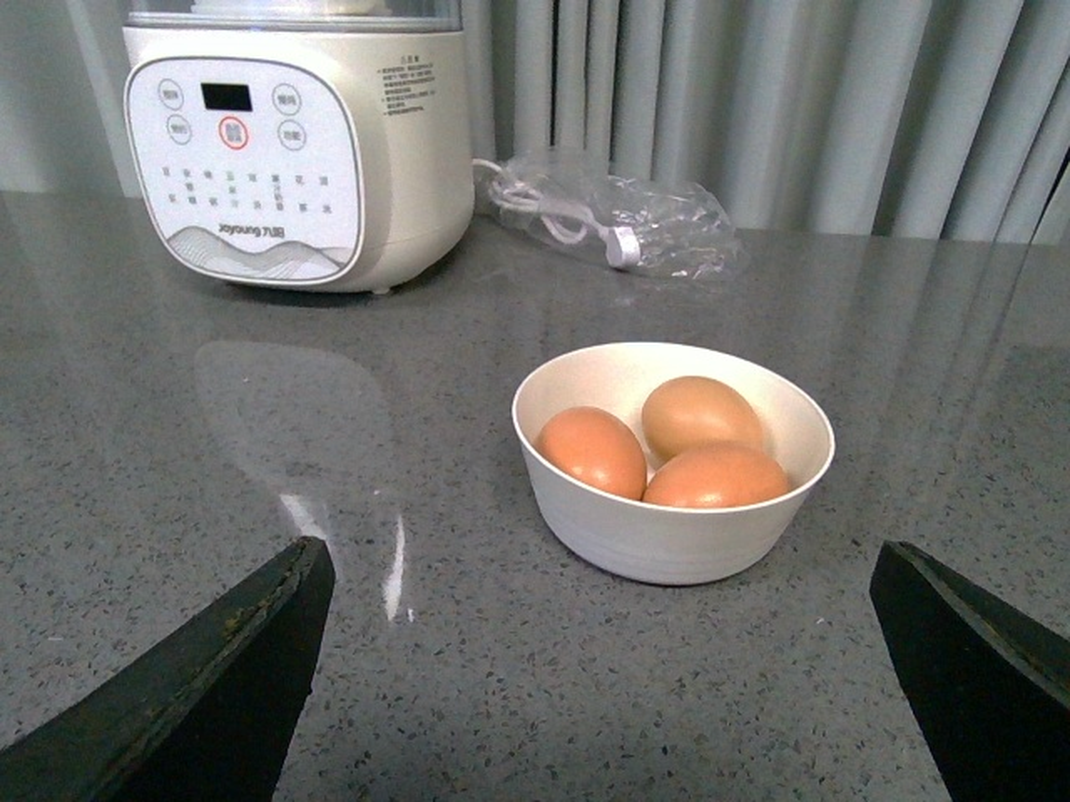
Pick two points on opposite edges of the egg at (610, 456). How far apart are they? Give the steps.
True size ≈ 4.3 cm
Edges: (550, 420), (645, 477)
Size in the image = sqrt((645 - 550)^2 + (477 - 420)^2) = 111 px
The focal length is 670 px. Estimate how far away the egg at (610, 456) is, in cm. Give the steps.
Depth = focal length * true size / size in the image = 670 * 4.3 / 111 = 26.0 cm
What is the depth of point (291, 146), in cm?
38.1
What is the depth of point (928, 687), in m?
0.09
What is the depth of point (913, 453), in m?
0.31
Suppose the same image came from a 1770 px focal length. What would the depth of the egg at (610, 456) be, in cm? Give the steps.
Depth = focal length * true size / size in the image = 1770 * 4.3 / 111 = 68.6 cm
